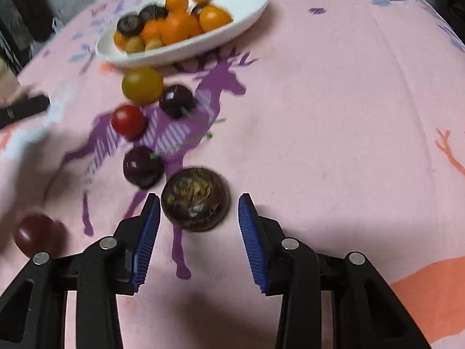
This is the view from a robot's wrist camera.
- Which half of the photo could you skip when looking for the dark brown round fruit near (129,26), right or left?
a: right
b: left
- a: right
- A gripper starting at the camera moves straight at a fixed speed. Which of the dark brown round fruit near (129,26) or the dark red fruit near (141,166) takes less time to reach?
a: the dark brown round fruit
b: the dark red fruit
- b: the dark red fruit
